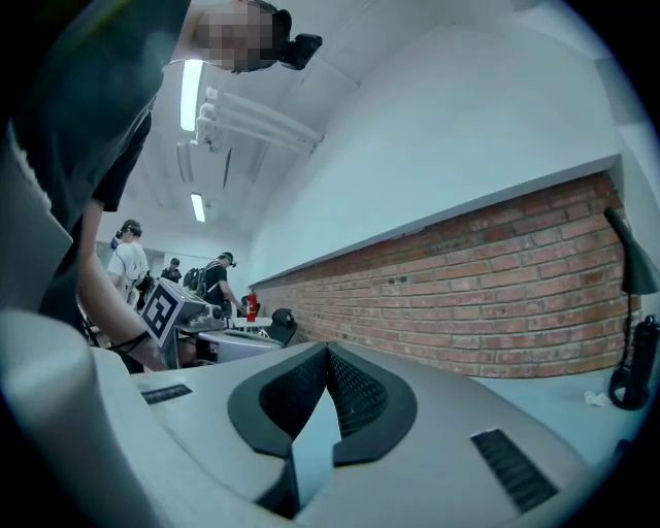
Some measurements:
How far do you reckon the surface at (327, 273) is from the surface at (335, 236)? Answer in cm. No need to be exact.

Approximately 36 centimetres

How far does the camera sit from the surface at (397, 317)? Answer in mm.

Approximately 739 millimetres

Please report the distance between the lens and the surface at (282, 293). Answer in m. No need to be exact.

Approximately 2.06 metres

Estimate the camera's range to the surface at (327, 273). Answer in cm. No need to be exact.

Approximately 128 centimetres

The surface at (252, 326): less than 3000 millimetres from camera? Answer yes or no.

Yes

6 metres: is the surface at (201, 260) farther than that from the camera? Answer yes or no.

No

